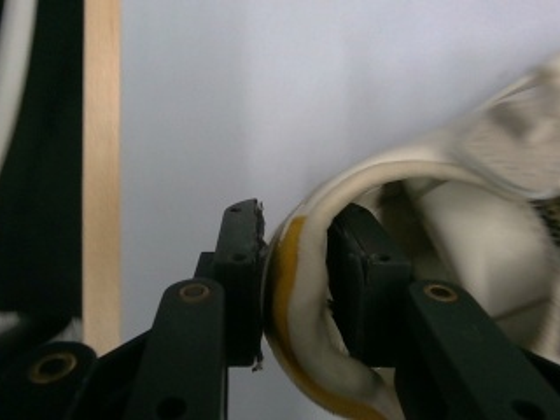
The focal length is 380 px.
How far does the camera sit from the spot at <177, 35> in mm? 149 mm.
The spot at <210, 226> is how far from the camera in mm? 144 mm.
What's the z-distance of the spot at <251, 384> from the camera in mm? 139 mm.
Camera-wise, the spot at <326, 170> or the spot at <359, 228>, which is closer? The spot at <359, 228>.
depth from camera for the spot at <104, 163>
[mm] 149 mm.
How far is the spot at <454, 98> from where the picture was taken in mm? 140 mm.
The spot at <454, 98> from the spot at <104, 163>, distance in mm? 135 mm.
